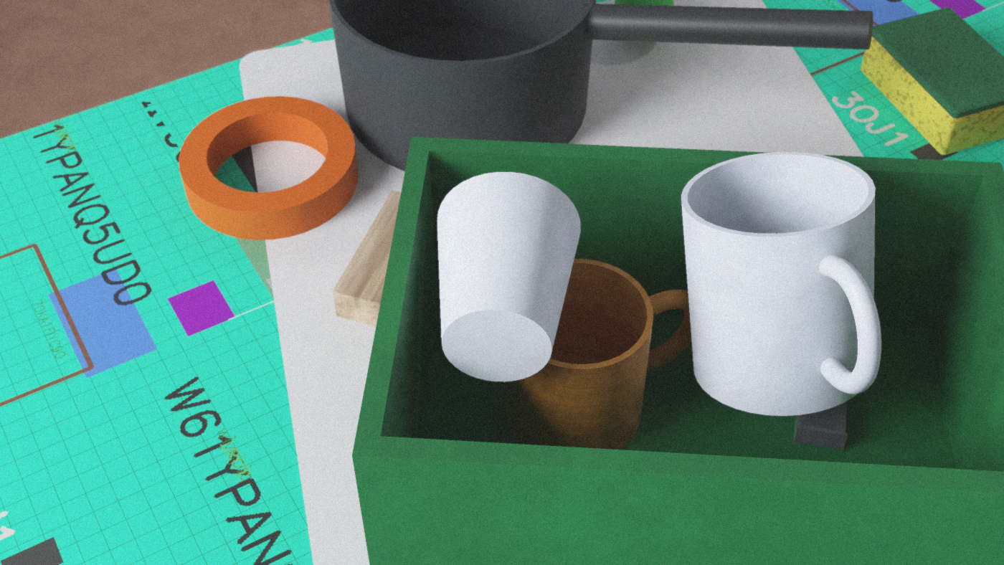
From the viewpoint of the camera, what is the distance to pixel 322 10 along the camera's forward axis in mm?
2494

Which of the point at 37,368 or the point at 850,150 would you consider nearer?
the point at 37,368

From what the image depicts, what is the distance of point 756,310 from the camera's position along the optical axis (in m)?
0.57

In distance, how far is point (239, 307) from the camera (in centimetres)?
72.8

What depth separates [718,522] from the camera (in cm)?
52.7

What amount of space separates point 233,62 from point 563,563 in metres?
0.48

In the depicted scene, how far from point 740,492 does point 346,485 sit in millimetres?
223

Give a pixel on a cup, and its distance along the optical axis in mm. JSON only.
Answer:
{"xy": [503, 272], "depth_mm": 549}

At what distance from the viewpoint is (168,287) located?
73.9cm

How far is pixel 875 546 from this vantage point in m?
0.53

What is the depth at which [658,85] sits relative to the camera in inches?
34.07

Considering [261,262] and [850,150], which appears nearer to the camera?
[261,262]

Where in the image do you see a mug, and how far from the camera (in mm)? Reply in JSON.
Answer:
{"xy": [594, 336], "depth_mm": 677}

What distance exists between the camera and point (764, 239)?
552 millimetres

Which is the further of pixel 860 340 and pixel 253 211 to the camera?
pixel 253 211

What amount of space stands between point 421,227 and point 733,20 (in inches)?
9.59

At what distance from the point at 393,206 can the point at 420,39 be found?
194mm

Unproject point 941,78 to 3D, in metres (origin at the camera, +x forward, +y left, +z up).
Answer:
(0.810, -0.286, 0.133)

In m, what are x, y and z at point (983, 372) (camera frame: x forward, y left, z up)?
(0.610, -0.236, -0.044)
